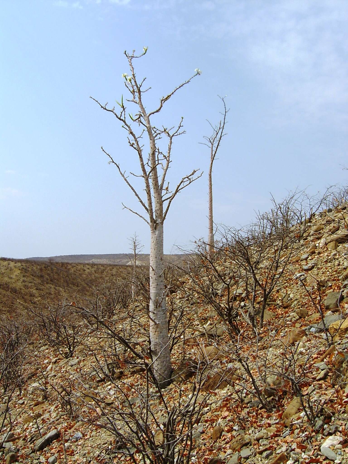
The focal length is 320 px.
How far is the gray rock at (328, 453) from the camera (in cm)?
231.6
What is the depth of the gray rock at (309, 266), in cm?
676.6
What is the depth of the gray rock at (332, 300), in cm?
496.1
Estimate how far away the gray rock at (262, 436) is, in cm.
284.6
